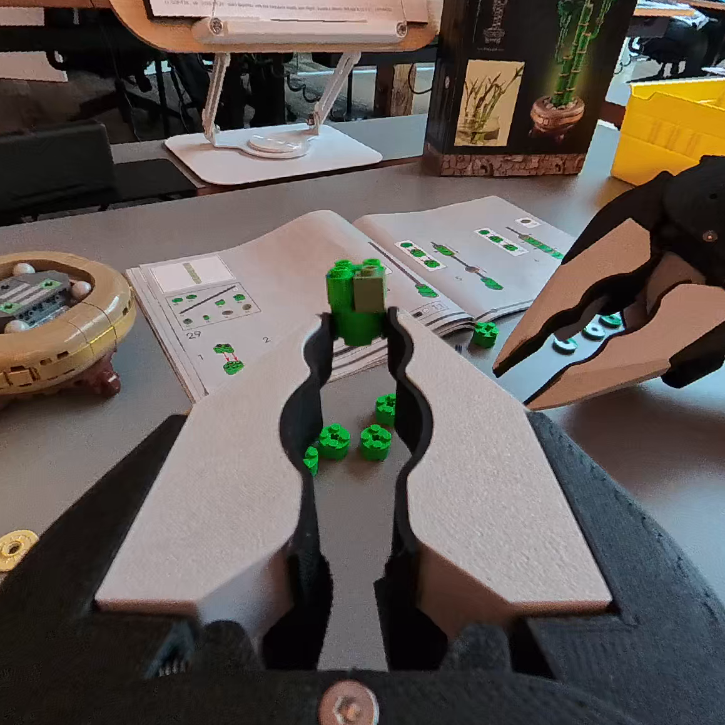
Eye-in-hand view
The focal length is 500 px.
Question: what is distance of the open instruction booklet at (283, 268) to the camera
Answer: The open instruction booklet at (283, 268) appears at a camera distance of 39.3 centimeters.

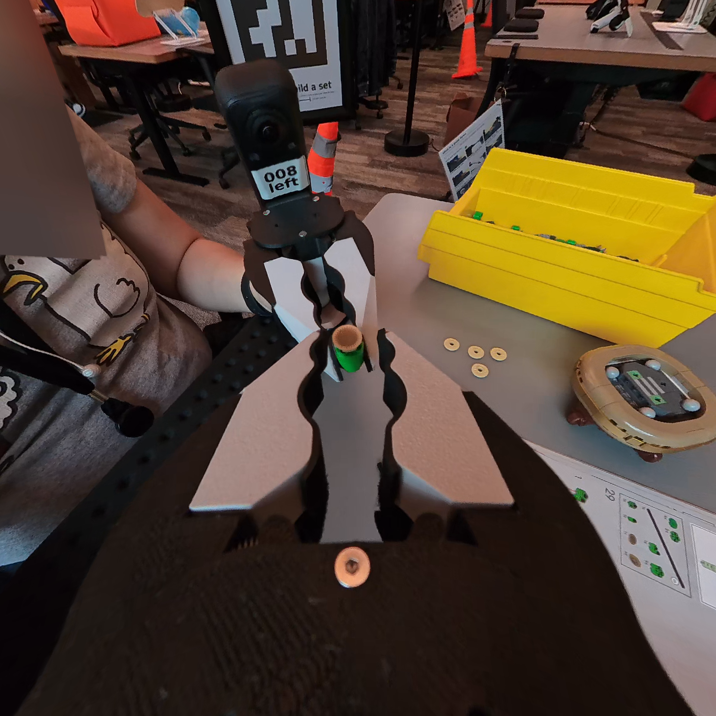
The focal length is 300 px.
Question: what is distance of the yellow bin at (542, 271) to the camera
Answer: The yellow bin at (542, 271) appears at a camera distance of 32.4 centimeters.

